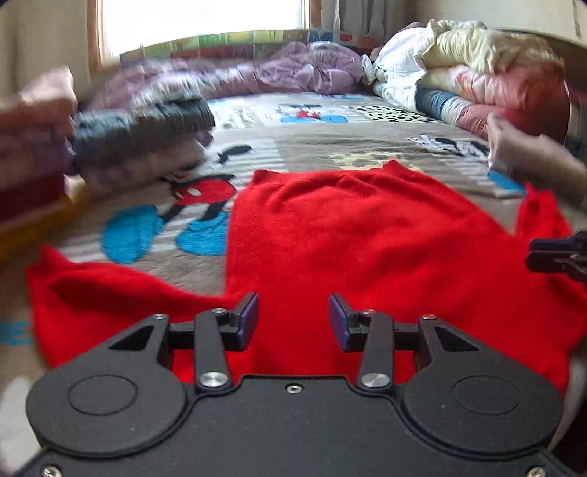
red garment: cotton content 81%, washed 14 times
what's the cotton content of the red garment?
81%

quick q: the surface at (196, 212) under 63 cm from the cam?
yes

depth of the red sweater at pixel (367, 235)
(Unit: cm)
24.4 cm

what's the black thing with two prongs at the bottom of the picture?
a robot gripper

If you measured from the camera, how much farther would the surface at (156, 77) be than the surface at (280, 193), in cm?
83.2 cm

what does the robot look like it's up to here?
it looks like it's handling or folding a red piece of clothing laid out on a bed.

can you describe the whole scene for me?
a red garment is spread out on a bed covered with a striped, cartoon-print sheet, with a black gripper right in front of it. piles of folded fabric and bedding sit along both sides and at the far end. there's a bright window in the background.

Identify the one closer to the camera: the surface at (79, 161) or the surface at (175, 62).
the surface at (79, 161)

